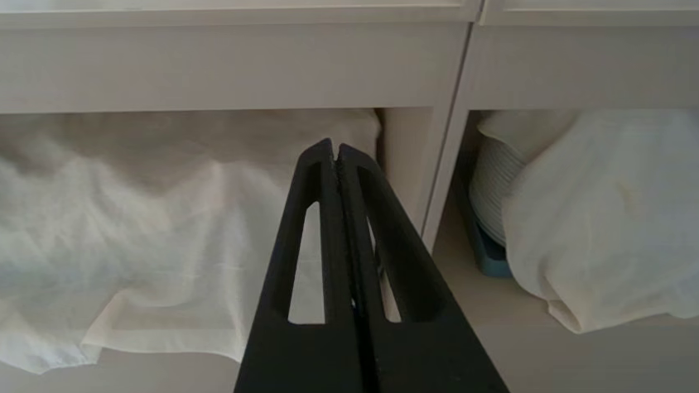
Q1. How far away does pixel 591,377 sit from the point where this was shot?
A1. 94.3 cm.

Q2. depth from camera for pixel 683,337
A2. 87.1 cm.

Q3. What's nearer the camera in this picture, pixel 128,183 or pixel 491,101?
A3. Pixel 491,101.

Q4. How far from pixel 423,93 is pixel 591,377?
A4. 67.4 cm.

